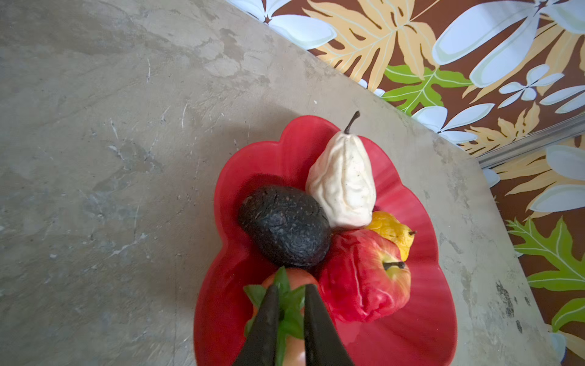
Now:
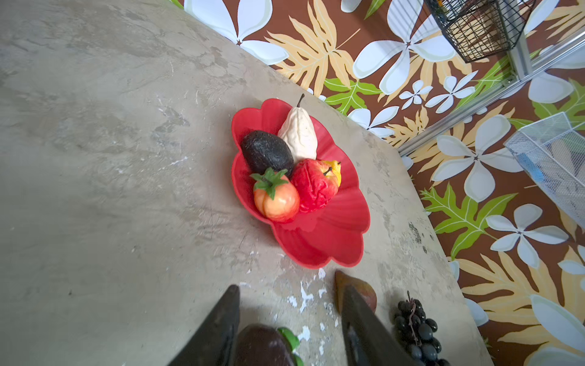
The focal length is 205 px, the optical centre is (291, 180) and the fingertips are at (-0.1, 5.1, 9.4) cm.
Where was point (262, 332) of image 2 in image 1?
out of view
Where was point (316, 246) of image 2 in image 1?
out of view
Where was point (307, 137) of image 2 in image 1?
[360, 193]
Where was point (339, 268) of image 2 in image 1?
out of view
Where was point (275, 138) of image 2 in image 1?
[300, 201]
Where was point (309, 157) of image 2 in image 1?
[360, 225]
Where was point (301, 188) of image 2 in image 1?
[341, 293]
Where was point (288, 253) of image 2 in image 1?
out of view
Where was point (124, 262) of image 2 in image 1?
out of view
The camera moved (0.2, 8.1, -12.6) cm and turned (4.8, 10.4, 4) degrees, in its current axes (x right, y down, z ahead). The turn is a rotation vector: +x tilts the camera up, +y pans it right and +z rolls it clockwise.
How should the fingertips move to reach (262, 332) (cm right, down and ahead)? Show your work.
Same point in image 1: out of view, so can't triangulate
Depth ≈ 16.5 cm
Right of the camera ≈ -2.3 cm
Down from the camera ≈ 11.4 cm
Offset = (right, down, depth) − fingertips = (-2.3, 11.4, 16.5) − (-0.1, 5.1, 9.4) = (-2.2, 6.3, 7.1) cm
Between the fingers? no
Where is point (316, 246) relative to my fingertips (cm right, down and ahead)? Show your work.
Same point in image 1: out of view, so can't triangulate
Depth ≈ 27.9 cm
Right of the camera ≈ 3.4 cm
Down from the camera ≈ 8.3 cm
Offset = (right, down, depth) − fingertips = (3.4, 8.3, 27.9) − (-0.1, 5.1, 9.4) = (3.5, 3.2, 18.5) cm
Between the fingers? no
